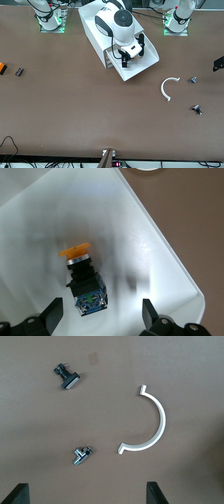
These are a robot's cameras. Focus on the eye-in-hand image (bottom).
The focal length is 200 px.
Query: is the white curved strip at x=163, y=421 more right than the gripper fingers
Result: Yes
